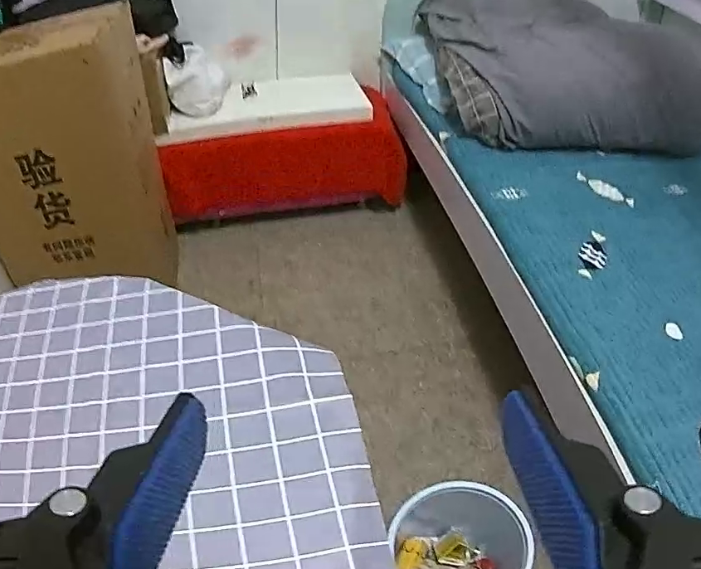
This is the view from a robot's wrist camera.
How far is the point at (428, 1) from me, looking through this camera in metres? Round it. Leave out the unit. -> 1.5
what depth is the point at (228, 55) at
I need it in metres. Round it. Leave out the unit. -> 1.6
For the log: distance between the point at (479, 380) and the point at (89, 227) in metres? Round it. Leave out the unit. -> 1.1
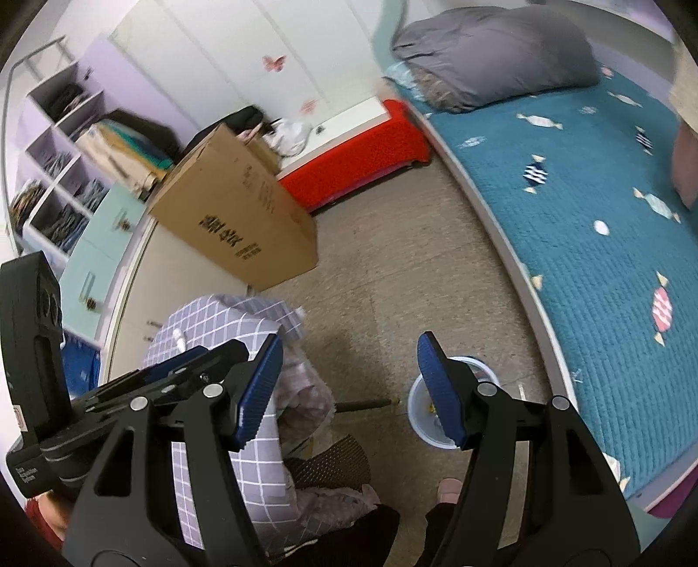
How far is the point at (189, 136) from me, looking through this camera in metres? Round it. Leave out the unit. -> 1.3
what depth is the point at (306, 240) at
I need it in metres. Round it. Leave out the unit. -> 1.4
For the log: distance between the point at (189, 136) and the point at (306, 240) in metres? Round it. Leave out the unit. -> 1.0
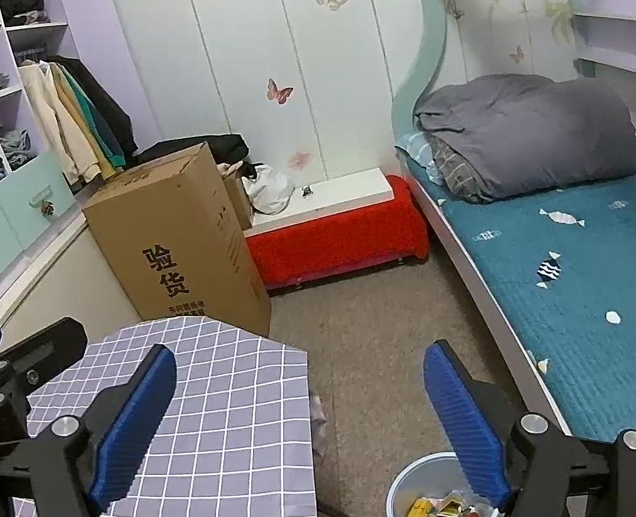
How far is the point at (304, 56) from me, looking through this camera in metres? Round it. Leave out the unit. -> 1.6
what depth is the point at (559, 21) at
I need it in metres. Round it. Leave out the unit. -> 1.5
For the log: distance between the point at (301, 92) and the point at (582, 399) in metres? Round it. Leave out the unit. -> 1.6
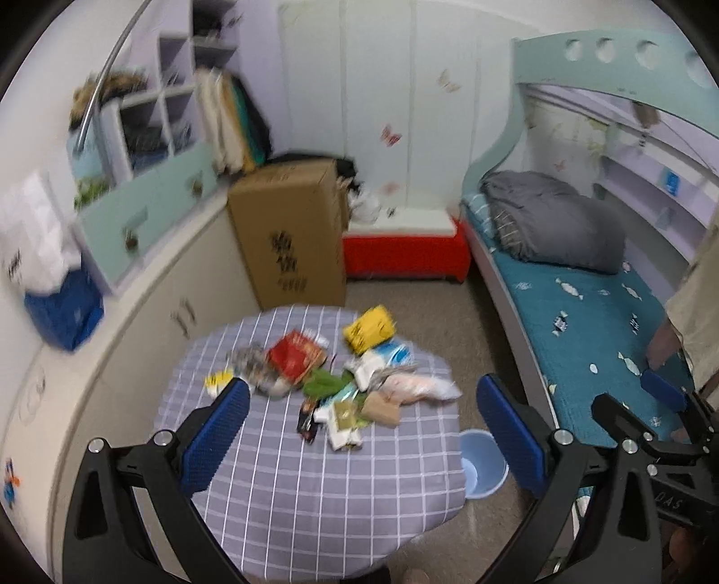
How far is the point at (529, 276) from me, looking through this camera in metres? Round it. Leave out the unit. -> 1.1
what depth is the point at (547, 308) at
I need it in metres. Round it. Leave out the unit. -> 1.0
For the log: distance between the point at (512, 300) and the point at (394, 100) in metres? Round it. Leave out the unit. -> 1.3
